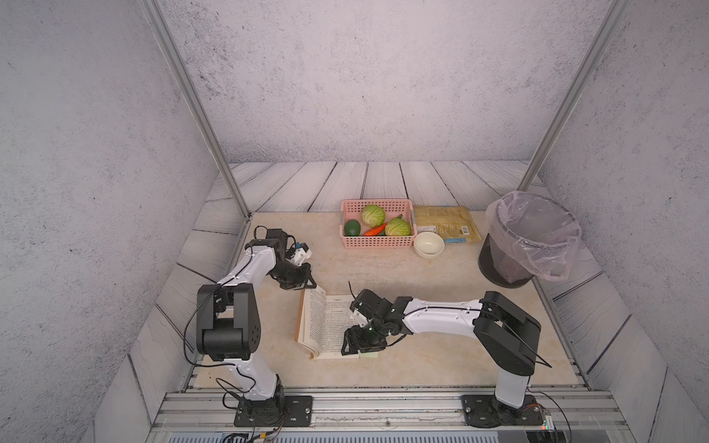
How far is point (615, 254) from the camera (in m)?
0.76
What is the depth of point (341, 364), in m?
0.83
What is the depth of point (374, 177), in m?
1.13
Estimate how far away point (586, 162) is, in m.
0.84
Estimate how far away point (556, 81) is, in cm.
86.5
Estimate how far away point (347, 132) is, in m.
0.99
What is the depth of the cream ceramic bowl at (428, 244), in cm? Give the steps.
Endpoints: (413, 244), (444, 244)
Real span ≈ 11.6 cm
Span in the image = 444 − 413 = 31 px
Focal length ≈ 280 px
Distance from the camera = focal length × real span ÷ span in the image = 280 × 11.6 ÷ 31 = 104.8 cm
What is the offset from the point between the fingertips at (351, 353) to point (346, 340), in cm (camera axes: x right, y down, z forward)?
-1.4, -5.2, -3.8
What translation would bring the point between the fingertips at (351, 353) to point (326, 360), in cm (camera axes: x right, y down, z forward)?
-7.7, 3.0, 2.4
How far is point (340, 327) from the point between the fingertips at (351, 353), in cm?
9.7
